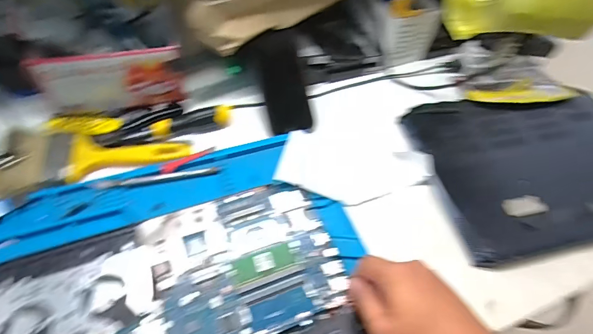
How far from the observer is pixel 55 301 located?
0.341 metres

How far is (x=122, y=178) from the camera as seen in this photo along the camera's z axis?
443 mm

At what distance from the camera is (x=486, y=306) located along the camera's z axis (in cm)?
38.7

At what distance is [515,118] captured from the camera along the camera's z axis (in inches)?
21.72

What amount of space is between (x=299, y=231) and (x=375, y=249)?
3.80 inches

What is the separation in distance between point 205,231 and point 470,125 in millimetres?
406

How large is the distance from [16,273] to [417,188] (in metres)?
0.458

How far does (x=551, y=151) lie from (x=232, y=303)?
481 millimetres

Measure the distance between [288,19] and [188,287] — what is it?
14.52 inches

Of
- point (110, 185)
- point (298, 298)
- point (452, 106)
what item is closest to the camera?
point (298, 298)

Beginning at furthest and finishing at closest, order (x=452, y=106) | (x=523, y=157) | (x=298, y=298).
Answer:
(x=452, y=106) > (x=523, y=157) > (x=298, y=298)

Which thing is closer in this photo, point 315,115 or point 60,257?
point 60,257

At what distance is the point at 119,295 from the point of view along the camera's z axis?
347mm

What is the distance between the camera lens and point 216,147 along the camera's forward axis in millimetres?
486

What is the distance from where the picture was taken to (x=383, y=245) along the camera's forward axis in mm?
427

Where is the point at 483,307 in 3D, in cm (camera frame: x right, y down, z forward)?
(19.9, 14.9, 38.4)

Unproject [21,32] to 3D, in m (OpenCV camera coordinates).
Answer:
(-0.330, -0.161, 0.433)

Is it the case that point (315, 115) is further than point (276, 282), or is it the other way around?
point (315, 115)

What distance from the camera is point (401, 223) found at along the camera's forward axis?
447 millimetres

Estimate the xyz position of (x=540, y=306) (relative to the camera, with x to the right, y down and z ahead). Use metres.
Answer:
(0.276, 0.158, 0.408)

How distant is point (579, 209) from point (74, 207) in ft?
2.075

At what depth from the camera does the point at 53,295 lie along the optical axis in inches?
13.58

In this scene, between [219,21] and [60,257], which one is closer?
[60,257]
